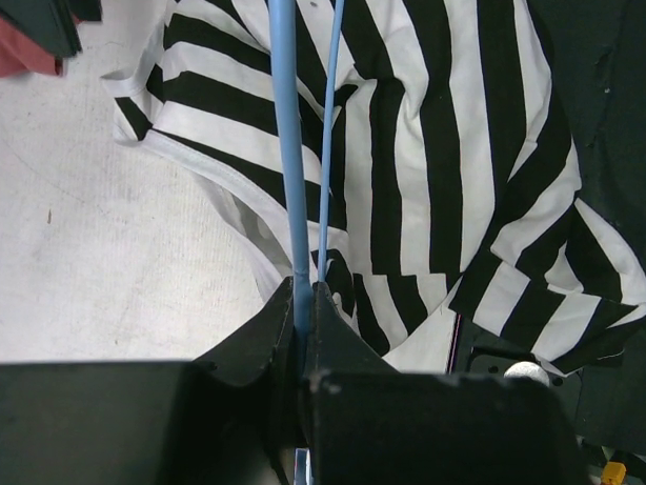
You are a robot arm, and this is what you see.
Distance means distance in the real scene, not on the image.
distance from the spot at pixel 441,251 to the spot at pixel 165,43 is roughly 23 cm
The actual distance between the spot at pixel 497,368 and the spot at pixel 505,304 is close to 6 cm.
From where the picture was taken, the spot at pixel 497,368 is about 28 cm away.
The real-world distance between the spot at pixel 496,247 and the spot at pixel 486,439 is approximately 24 cm.
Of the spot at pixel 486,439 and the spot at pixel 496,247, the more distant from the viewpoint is the spot at pixel 496,247.
